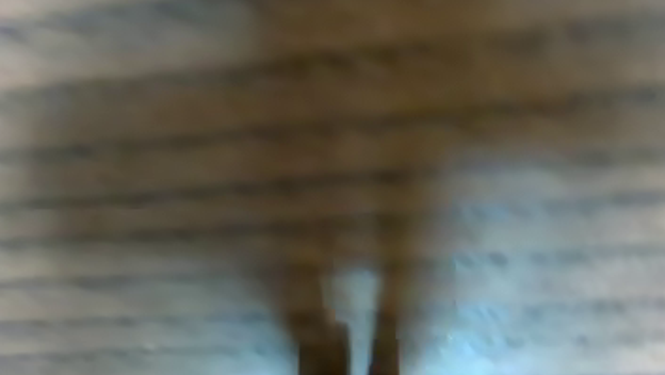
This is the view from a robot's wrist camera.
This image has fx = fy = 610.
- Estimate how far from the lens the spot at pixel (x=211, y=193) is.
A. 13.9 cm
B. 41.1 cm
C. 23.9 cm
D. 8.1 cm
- D
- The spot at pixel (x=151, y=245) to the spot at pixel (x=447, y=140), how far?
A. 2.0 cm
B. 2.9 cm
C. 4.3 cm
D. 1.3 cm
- C
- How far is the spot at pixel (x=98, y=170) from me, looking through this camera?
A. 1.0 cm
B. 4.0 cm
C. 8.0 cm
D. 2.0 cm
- C
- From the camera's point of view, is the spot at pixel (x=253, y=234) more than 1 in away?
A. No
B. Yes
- B
